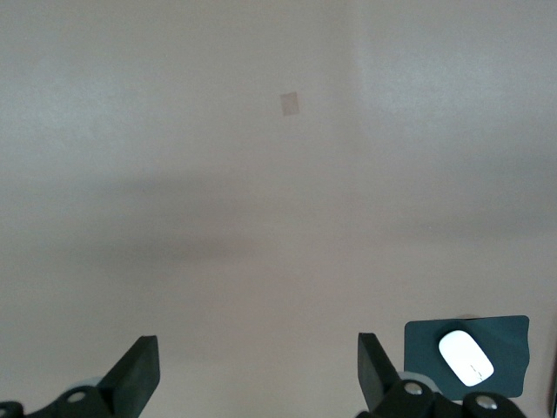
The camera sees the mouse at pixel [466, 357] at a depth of 0.544 m.
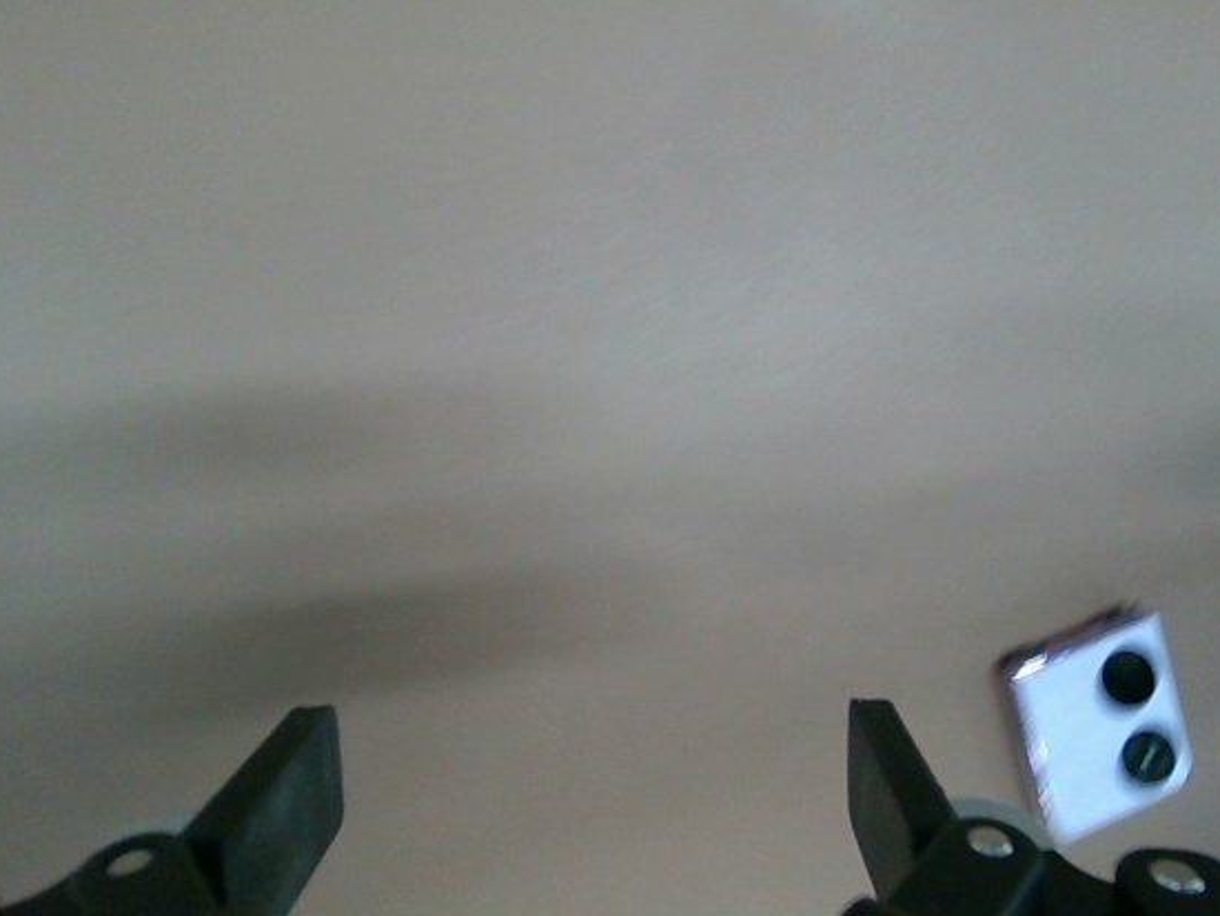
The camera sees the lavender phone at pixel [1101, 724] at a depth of 0.391 m.
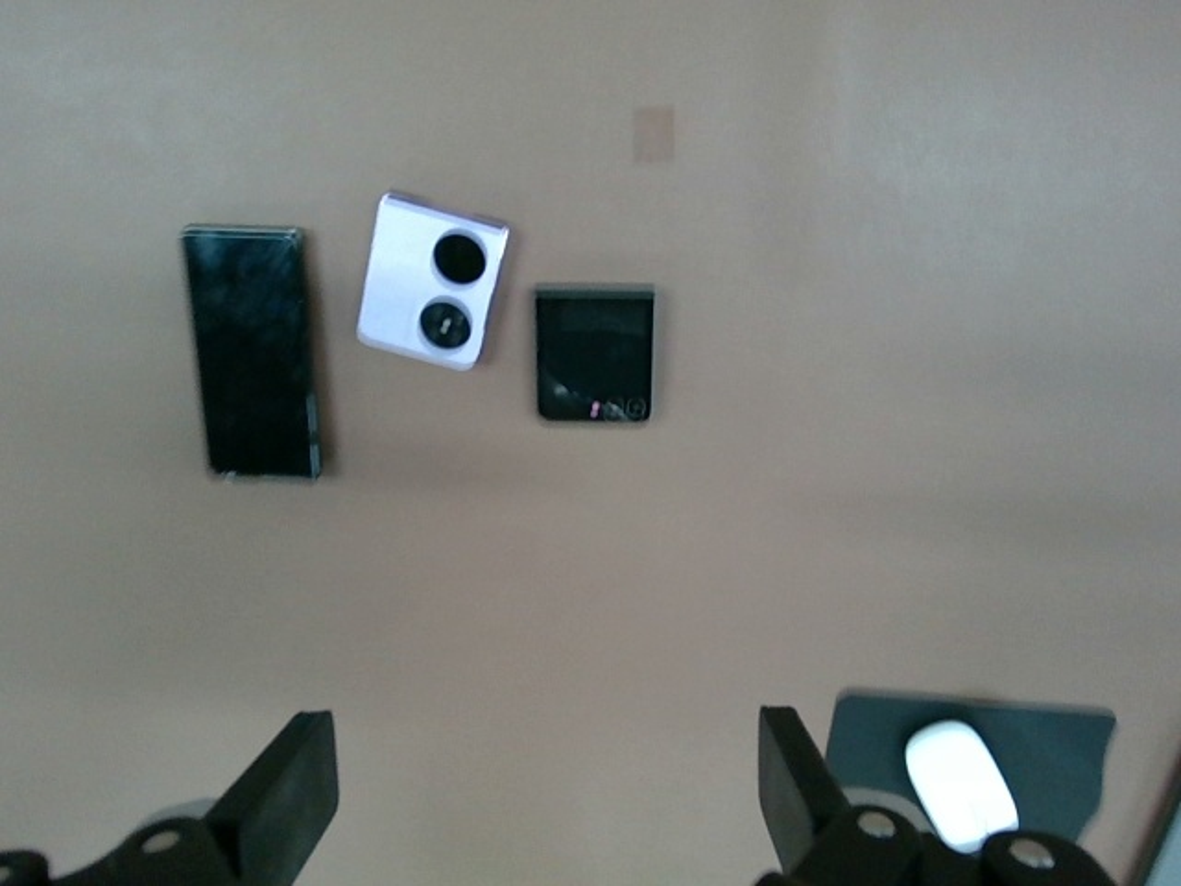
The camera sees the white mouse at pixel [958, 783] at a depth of 0.508 m.
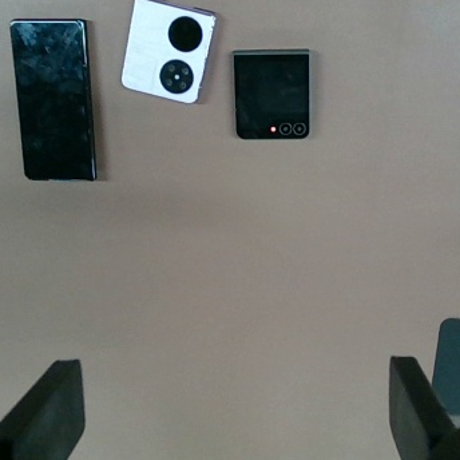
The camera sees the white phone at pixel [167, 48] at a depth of 0.478 m.
